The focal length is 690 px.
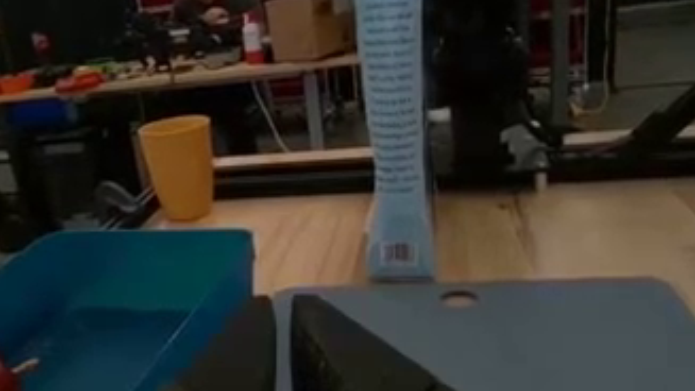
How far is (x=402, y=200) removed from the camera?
0.532 metres

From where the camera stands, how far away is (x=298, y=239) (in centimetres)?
65.8

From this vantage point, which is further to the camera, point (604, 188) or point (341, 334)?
point (604, 188)

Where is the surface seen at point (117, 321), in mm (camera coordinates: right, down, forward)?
(-181, 100, 521)

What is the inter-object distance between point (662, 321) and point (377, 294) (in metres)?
0.185

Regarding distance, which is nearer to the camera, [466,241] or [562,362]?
[562,362]

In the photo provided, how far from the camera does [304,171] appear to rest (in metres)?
0.826

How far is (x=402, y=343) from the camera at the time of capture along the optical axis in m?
0.463

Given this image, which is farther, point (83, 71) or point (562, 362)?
point (83, 71)

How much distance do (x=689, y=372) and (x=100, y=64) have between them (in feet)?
10.918

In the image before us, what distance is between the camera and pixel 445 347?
1.490 ft

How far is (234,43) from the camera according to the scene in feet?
10.444

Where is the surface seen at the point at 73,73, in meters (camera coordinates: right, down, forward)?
(-1.328, -0.596, 3.189)

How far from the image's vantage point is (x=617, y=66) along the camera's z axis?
438.4 centimetres

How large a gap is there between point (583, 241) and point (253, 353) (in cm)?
55.8

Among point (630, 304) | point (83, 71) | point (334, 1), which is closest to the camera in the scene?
point (630, 304)

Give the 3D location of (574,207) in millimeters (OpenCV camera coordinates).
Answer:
(205, 11, 676)

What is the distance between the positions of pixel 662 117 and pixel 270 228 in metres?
0.393

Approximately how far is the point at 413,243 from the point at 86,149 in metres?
2.642

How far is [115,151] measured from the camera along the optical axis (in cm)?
312.2

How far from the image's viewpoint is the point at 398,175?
0.526 meters

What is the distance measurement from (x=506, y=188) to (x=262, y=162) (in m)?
0.305

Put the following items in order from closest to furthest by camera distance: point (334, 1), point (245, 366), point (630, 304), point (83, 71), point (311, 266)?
1. point (245, 366)
2. point (630, 304)
3. point (311, 266)
4. point (334, 1)
5. point (83, 71)
